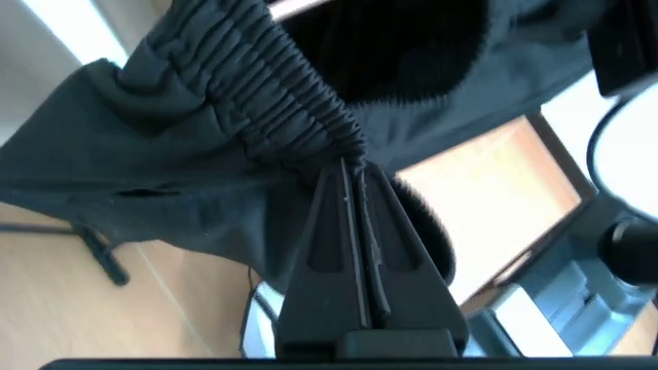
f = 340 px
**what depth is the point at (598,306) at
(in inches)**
16.8 in

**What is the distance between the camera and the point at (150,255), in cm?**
114.8 cm

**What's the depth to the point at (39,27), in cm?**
57.5 cm

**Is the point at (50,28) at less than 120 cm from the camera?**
Yep

